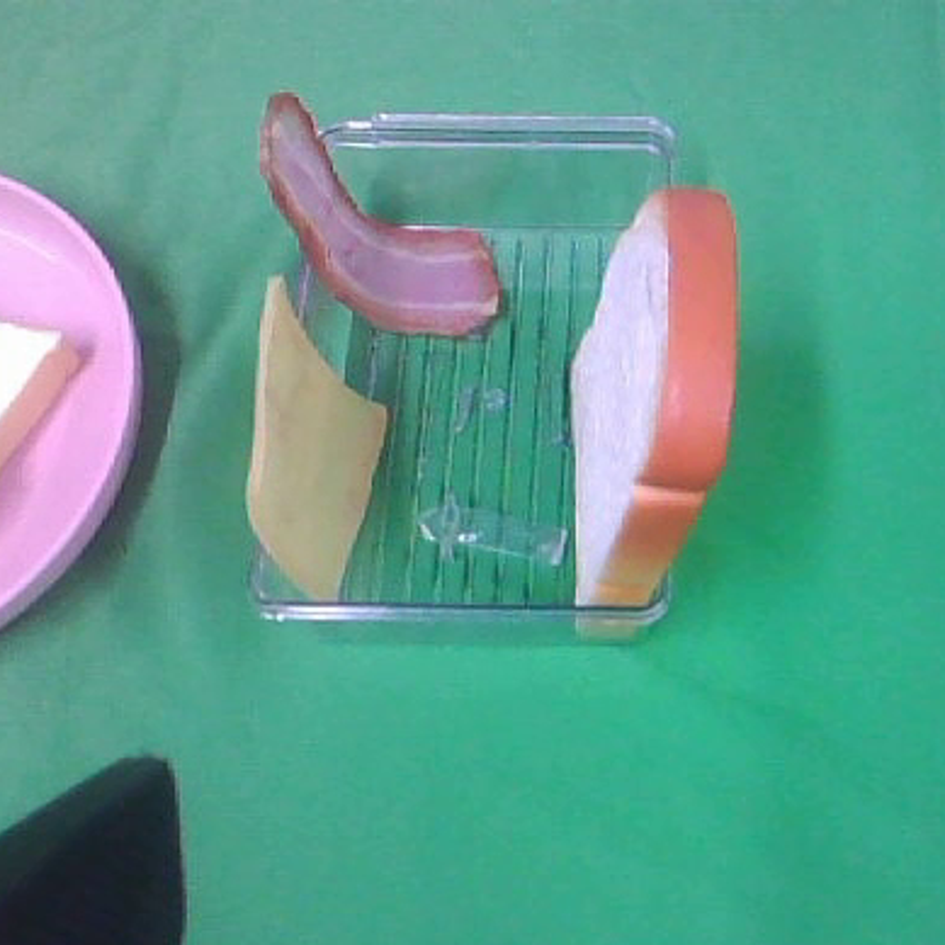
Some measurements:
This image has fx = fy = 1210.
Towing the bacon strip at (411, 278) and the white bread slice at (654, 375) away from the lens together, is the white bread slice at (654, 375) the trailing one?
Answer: yes
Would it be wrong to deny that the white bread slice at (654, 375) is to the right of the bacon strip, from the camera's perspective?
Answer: yes
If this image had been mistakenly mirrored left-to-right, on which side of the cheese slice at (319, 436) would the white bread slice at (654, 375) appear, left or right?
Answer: left
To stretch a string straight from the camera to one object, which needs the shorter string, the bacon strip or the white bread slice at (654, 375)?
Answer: the white bread slice
